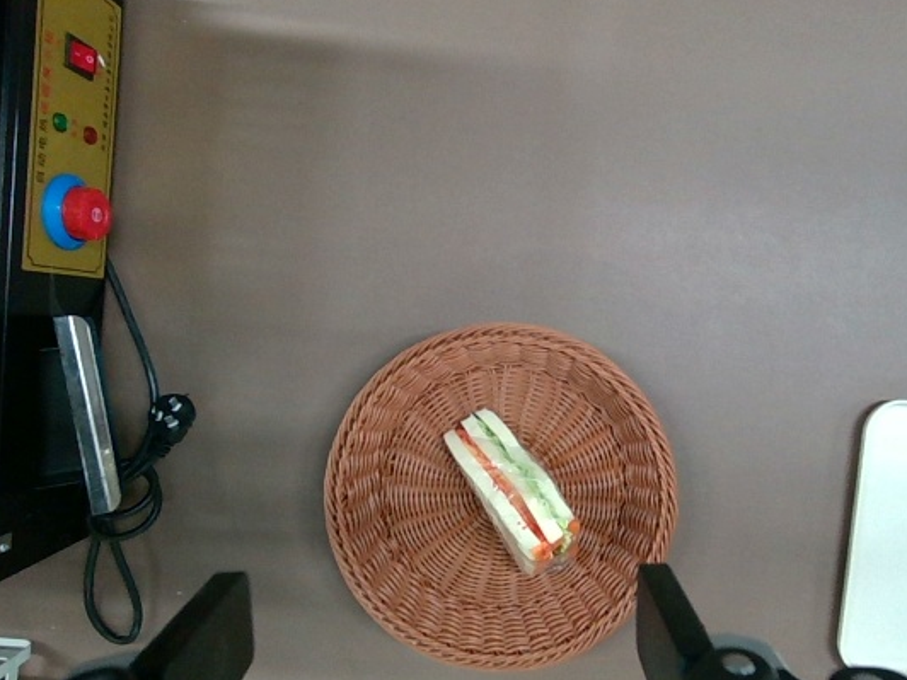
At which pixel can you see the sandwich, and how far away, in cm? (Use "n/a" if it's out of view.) 512,489, 50.5 centimeters
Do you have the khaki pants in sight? nope
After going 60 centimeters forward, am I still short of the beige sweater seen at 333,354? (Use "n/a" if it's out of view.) n/a
